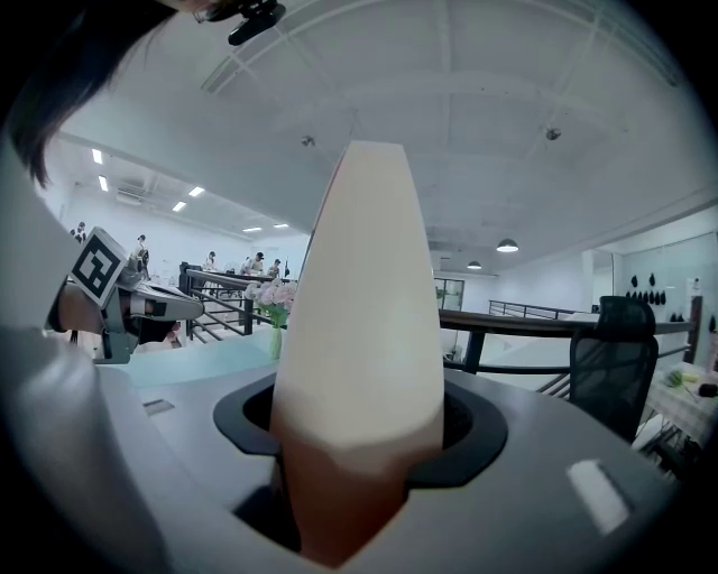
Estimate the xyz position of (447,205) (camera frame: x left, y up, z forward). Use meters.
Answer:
(-2.254, 1.942, 3.851)

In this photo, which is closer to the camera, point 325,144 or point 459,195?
point 325,144

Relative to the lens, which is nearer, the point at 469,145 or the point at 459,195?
the point at 469,145

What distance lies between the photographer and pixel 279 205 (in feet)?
9.782

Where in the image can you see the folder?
(360, 336)

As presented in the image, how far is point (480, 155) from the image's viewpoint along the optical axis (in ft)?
7.139

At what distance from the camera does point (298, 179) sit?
9.231ft

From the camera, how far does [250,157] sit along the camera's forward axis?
76.61 inches

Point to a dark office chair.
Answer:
(611,346)

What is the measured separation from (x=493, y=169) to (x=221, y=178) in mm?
4673

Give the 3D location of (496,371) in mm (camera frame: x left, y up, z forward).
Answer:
(-586, -387, 555)

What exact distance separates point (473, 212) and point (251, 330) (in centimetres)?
510.6

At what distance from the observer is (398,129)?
215.7 cm

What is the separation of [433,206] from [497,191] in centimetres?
161.5

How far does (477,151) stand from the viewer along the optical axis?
213.6 cm

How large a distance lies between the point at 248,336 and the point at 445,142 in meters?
3.614

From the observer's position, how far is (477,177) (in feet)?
8.858

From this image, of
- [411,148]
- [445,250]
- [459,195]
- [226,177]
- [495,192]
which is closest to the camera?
[226,177]

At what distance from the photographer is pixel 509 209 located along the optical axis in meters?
3.119
